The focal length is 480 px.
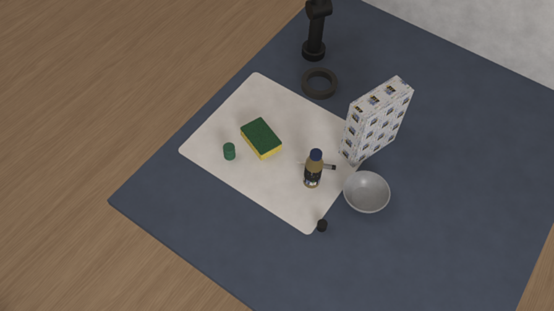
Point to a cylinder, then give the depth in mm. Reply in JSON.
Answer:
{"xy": [321, 225], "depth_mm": 1168}

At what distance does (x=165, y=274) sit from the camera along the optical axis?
2072 millimetres

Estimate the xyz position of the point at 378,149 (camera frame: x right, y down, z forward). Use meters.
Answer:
(0.273, -0.018, 1.306)

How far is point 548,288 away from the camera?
2.082 metres

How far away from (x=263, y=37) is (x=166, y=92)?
674mm

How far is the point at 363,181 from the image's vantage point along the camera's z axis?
1248mm

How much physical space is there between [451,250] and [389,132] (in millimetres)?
331

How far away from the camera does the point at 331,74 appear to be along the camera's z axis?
143.0 cm

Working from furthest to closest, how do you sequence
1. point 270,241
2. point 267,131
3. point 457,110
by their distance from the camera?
point 457,110
point 267,131
point 270,241

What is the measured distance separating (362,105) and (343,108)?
26.6 cm

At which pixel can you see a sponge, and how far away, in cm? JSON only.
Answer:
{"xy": [261, 138], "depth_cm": 128.7}

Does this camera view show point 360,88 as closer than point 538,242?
No

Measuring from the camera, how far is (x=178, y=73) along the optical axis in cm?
268.4

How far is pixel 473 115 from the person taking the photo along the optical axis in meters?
1.393

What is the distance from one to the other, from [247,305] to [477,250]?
56.6 cm

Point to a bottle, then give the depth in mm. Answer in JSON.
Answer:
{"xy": [313, 168], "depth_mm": 1168}

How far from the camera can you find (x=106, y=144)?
241.9 centimetres

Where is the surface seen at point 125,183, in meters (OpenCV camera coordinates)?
(-0.388, 0.072, 1.243)

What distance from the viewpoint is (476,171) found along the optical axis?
129.0 centimetres

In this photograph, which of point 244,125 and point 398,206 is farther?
point 244,125
